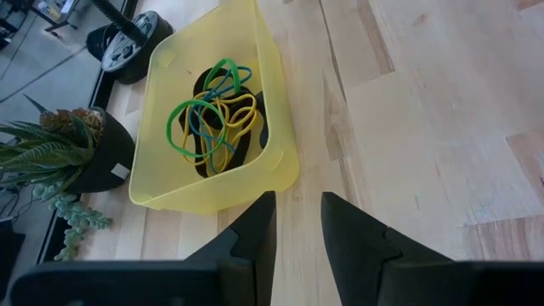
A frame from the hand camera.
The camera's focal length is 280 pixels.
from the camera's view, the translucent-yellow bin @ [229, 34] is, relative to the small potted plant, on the right.
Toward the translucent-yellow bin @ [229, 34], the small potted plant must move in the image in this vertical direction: up.
